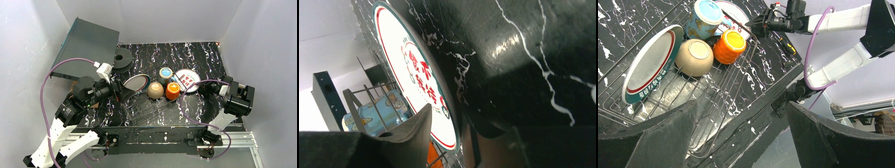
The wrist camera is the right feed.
Input: Tell me whether the jaws would still fall short of the pale blue mug near (x=705, y=17) once pushed 7 inches along their axis. (yes/no)
Output: yes
Input: Along the approach axis, how far is the smooth cream bowl near (x=694, y=57) ahead of the jaws? Spell it out.
Output: nine inches
Input: hmm, the pale blue mug near (x=705, y=17)... left of my hand or right?
Output: left
